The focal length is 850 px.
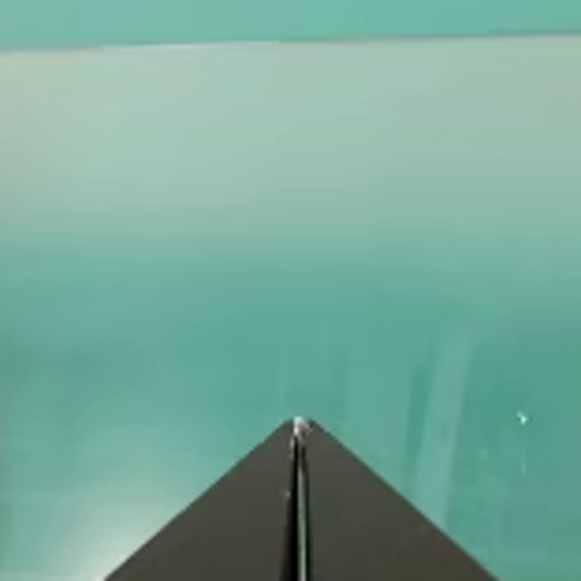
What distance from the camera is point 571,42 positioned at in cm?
52.3

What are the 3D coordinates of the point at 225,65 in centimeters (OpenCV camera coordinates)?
(-4.2, -14.6, 55.8)

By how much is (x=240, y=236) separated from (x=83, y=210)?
10.5 centimetres

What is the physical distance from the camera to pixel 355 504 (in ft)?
0.419

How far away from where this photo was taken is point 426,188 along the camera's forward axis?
0.506 m

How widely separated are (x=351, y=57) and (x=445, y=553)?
469 millimetres

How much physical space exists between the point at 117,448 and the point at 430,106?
275 mm

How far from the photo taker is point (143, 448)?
0.484 m

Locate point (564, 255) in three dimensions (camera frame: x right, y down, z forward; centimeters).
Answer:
(15.2, -1.9, 48.2)

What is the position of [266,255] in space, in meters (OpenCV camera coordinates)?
(-0.015, -0.021, 0.516)

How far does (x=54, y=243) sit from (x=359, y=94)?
214 millimetres

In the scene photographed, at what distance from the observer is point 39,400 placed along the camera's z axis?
50.7 cm

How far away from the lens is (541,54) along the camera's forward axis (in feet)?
1.716

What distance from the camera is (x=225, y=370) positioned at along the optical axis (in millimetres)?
495

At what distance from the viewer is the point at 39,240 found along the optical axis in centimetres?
54.4

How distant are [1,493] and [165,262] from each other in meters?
0.167

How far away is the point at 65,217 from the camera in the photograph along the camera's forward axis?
0.543 metres

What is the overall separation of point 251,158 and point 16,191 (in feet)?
0.514
